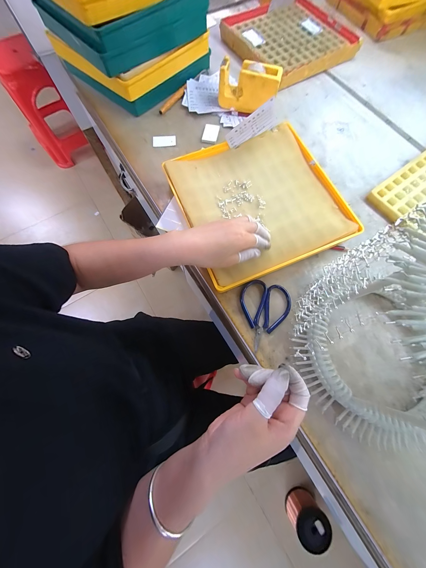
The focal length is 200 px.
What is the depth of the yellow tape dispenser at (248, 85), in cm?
45.1
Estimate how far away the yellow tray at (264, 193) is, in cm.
37.1
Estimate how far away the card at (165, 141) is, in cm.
45.2
